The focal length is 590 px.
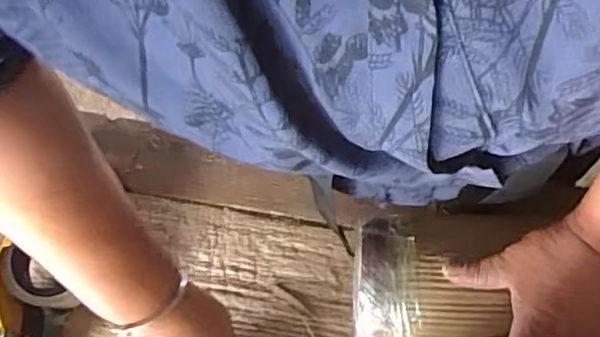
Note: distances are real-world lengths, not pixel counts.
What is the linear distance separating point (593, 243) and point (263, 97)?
0.916 feet

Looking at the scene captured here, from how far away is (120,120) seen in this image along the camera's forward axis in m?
0.688

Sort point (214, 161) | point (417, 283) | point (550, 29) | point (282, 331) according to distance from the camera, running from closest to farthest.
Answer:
point (550, 29) → point (417, 283) → point (282, 331) → point (214, 161)

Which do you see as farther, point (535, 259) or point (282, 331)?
point (282, 331)

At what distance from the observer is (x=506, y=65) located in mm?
178

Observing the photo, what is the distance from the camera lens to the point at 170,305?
42.4cm

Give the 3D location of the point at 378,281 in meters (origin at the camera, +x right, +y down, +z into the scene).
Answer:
(0.063, 0.091, 0.455)

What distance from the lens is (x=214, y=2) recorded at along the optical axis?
179mm

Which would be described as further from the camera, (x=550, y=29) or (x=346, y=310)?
(x=346, y=310)

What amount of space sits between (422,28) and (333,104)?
0.046m

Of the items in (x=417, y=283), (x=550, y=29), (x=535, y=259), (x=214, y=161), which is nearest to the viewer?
(x=550, y=29)

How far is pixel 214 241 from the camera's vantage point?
2.047ft

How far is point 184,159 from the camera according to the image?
2.203ft

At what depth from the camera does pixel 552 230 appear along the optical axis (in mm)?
394

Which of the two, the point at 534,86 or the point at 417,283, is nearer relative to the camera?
the point at 534,86

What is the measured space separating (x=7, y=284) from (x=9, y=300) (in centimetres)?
1.5

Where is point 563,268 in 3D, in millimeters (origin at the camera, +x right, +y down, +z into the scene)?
(177, 68, 379)

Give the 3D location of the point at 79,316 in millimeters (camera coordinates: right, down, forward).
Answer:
(-223, 152, 597)

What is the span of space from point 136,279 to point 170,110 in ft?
0.645

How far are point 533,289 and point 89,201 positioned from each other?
0.301m

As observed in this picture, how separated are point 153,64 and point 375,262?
28.3cm

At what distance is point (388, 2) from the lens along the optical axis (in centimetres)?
18.1

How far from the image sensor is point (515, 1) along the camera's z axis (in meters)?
0.170
